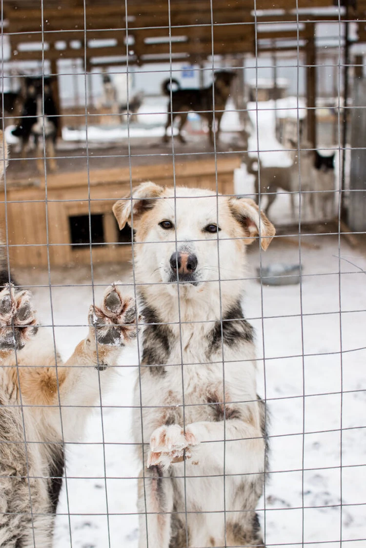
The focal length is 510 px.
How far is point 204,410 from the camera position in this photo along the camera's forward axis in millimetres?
2289

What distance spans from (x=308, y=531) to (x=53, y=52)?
8463mm

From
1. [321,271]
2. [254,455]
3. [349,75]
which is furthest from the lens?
[349,75]

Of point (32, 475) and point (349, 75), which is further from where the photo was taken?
point (349, 75)

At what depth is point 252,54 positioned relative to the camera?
912cm

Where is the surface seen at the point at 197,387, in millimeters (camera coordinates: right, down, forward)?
(65, 509, 2291)

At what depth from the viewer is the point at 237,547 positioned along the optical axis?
224cm

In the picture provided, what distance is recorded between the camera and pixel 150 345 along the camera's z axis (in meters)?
2.43

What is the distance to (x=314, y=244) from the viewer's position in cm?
743

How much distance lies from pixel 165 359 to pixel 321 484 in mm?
1288

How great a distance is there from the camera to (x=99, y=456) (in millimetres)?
3287

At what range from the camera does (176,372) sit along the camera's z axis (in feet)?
7.63

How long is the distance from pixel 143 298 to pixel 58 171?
16.0 feet

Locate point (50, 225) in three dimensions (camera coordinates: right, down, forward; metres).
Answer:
(-1.70, -0.61, 6.54)

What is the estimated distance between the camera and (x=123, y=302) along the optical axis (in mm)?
2113

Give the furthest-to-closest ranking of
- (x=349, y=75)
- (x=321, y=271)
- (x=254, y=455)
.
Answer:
1. (x=349, y=75)
2. (x=321, y=271)
3. (x=254, y=455)

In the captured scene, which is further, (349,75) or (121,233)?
(349,75)

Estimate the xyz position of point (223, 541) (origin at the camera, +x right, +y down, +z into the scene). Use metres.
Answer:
(0.20, 1.31, 2.49)

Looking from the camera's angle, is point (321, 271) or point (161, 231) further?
point (321, 271)

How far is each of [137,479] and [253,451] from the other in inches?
24.7

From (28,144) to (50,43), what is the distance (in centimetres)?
183

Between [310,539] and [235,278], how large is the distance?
4.46 feet

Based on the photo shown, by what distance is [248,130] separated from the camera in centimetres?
1022
